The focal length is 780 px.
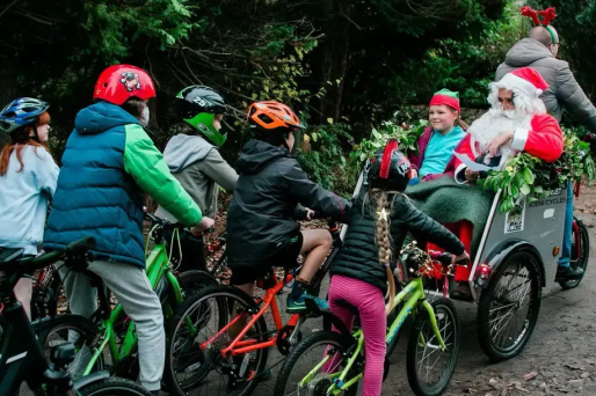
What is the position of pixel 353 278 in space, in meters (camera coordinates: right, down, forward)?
(0.31, 0.45, 4.34)

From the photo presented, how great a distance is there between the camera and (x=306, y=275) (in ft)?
16.1

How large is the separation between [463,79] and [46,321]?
12400mm

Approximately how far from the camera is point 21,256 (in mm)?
3148

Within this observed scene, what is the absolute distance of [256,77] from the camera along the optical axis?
29.3 feet

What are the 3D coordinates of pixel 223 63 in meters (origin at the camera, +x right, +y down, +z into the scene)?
(-0.88, -1.59, 9.17)

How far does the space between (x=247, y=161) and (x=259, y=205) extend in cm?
28

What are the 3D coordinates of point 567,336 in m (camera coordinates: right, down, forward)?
(2.14, 1.10, 6.16)

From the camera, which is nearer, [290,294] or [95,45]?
[290,294]

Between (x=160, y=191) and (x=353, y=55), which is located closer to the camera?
(x=160, y=191)

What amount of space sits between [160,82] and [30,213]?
4.19 metres

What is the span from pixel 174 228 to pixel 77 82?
4039 mm

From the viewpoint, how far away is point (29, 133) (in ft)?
16.3

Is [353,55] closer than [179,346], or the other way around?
[179,346]

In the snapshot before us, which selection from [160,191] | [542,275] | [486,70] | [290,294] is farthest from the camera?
[486,70]

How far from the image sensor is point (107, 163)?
415cm

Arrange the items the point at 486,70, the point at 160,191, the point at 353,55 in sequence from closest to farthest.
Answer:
the point at 160,191 < the point at 353,55 < the point at 486,70

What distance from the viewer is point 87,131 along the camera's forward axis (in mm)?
4227

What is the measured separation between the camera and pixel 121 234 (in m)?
4.14

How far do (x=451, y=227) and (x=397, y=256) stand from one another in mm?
1107

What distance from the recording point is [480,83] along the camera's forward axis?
607 inches

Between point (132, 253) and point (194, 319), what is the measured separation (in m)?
0.84

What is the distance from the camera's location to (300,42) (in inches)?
362
